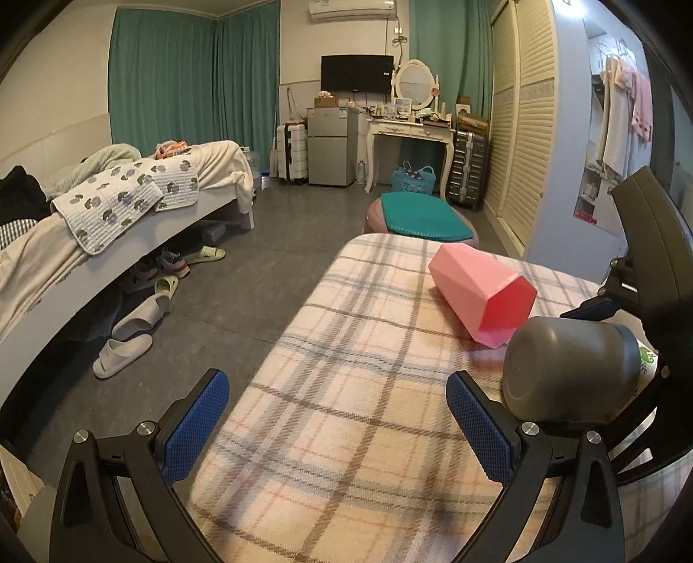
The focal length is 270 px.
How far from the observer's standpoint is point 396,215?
1.810 feet

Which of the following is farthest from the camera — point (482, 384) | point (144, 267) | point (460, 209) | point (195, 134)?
point (195, 134)

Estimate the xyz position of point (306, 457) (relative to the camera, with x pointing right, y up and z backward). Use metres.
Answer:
(-0.017, -0.091, -0.131)

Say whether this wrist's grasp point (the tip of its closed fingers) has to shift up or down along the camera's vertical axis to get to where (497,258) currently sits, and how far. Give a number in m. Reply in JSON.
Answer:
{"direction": "up", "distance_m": 0.088}

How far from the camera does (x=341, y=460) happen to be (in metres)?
0.129

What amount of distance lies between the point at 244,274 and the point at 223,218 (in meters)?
0.602

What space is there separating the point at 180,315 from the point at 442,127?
2269 millimetres

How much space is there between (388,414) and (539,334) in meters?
0.107

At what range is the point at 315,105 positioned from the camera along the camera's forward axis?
203.5 centimetres

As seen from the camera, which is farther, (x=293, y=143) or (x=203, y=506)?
(x=293, y=143)

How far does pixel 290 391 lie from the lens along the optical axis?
0.167 m

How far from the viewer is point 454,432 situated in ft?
0.458

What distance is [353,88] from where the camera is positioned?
6.763 feet

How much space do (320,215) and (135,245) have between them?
129.0cm

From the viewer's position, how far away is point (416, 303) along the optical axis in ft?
0.797

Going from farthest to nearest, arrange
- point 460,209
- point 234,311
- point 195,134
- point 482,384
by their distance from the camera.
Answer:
point 195,134 > point 460,209 > point 234,311 > point 482,384

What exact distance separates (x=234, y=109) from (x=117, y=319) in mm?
2991

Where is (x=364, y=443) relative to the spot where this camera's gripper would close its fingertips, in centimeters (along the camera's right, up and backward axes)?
(1.7, -5.1, -0.7)

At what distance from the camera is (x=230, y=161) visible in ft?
4.052

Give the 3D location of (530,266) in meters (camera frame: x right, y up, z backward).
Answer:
(0.275, 0.044, -0.304)

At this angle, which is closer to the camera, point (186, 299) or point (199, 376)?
point (199, 376)

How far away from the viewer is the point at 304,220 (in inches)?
69.55

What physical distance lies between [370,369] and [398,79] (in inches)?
108.23

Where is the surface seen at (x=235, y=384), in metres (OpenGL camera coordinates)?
(-0.309, -0.269, -0.744)

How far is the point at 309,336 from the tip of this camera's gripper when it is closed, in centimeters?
8.2

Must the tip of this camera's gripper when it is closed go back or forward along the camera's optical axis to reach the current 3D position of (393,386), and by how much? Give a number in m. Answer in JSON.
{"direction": "forward", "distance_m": 0.040}

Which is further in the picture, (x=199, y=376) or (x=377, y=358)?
(x=199, y=376)
